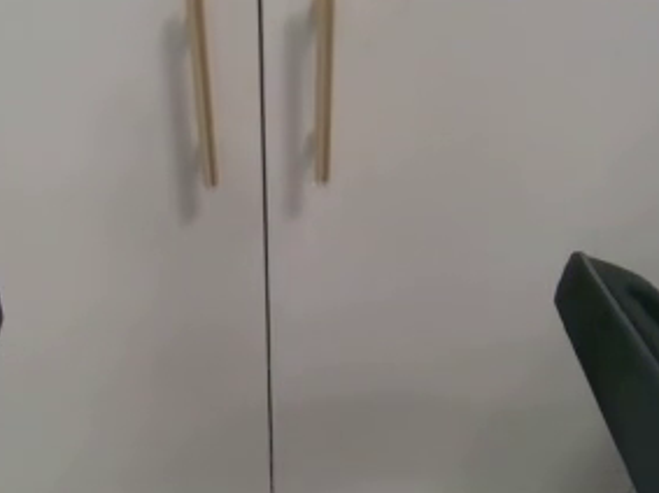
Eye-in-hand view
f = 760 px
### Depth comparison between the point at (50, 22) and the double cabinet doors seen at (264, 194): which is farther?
the double cabinet doors seen at (264, 194)

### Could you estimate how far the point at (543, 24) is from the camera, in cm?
54.8 cm

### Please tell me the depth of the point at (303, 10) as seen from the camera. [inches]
20.4 in

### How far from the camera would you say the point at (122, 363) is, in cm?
68.7 cm

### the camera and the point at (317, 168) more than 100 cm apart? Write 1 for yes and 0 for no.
0

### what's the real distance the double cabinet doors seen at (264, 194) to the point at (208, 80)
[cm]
12.0 cm

